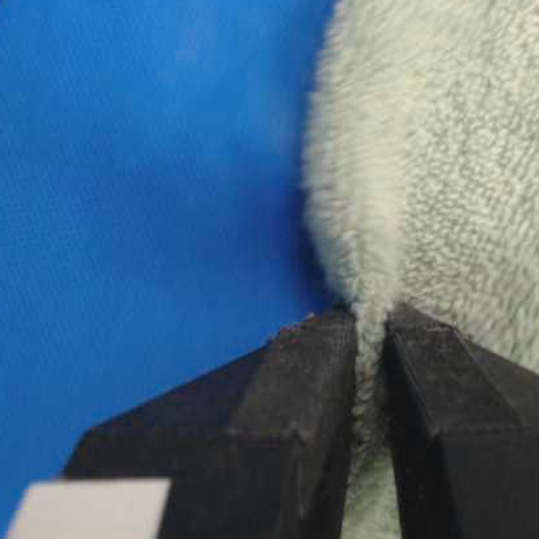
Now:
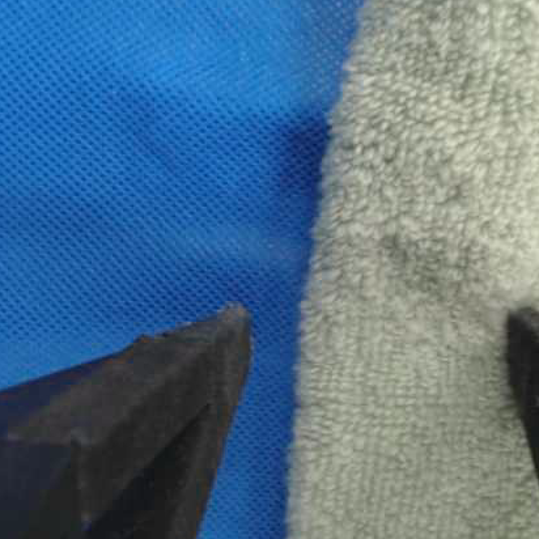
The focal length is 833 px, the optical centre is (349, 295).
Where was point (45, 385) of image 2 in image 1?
on the gripper
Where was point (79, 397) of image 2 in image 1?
on the gripper
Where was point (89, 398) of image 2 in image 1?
on the gripper
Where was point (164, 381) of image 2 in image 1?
on the gripper
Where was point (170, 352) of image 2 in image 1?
on the gripper
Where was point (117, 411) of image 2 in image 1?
on the gripper
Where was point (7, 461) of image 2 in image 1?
on the gripper
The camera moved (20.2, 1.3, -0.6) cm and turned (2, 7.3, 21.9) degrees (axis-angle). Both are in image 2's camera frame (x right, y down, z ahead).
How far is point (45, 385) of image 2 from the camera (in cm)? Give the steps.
In image 1: it moves with the camera, so can't triangulate
Depth ~ 11.2 cm
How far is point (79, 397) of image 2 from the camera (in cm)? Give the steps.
In image 1: it moves with the camera, so can't triangulate
Depth ~ 10.8 cm
